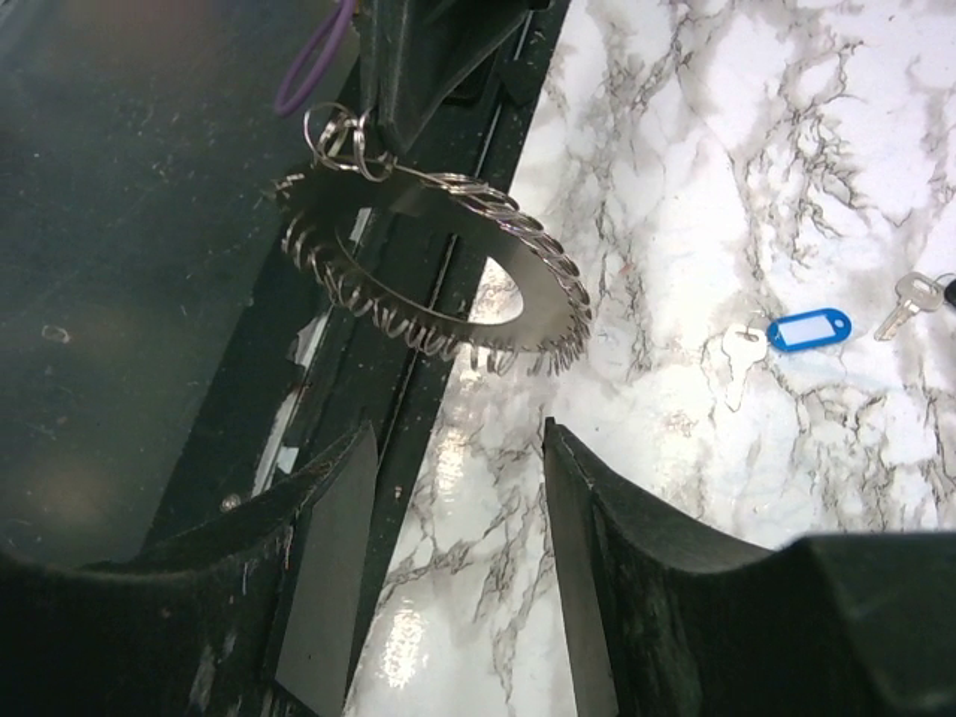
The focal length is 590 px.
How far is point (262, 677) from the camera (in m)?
0.072
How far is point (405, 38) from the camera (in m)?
0.171
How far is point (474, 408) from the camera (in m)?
0.358
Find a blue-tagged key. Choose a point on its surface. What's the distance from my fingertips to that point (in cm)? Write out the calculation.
Where the fingertips would meet: pixel (457, 439), depth ≈ 14.9 cm
Blue-tagged key: pixel (822, 327), depth ≈ 34.5 cm
Ahead = object depth - fingertip depth = 34.5 - 14.9 = 19.6 cm
Right of the fingertips ≈ 20.8 cm
Down from the fingertips ≈ -4.0 cm
Distance = sqrt(ahead^2 + right^2 + down^2) = sqrt(19.6^2 + 20.8^2 + (-4.0)^2) = 28.9 cm
